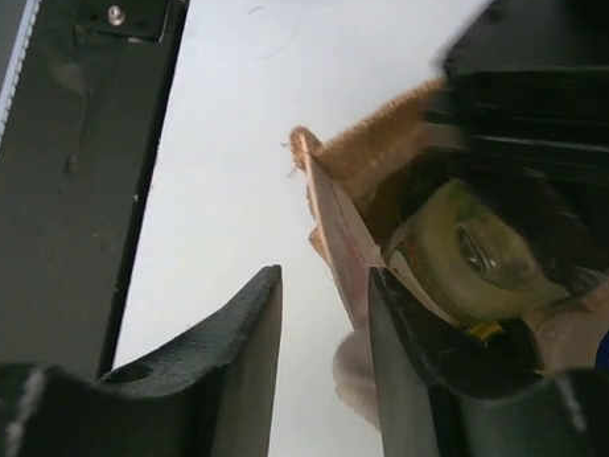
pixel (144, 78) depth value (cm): 42.8
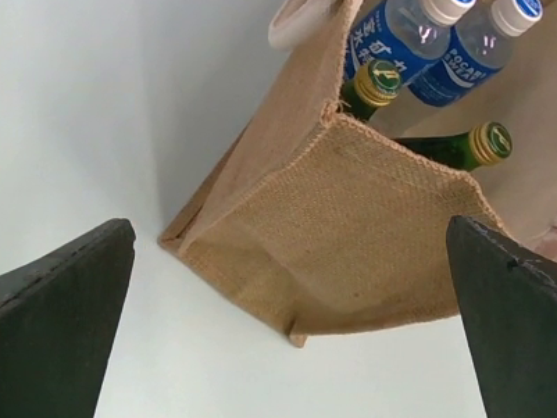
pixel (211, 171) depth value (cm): 46.6
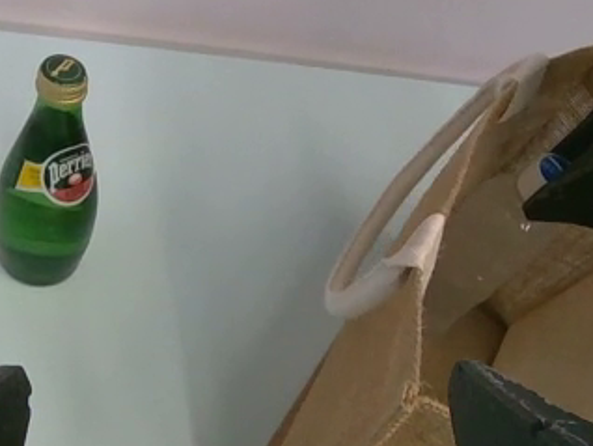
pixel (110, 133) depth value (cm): 63.5
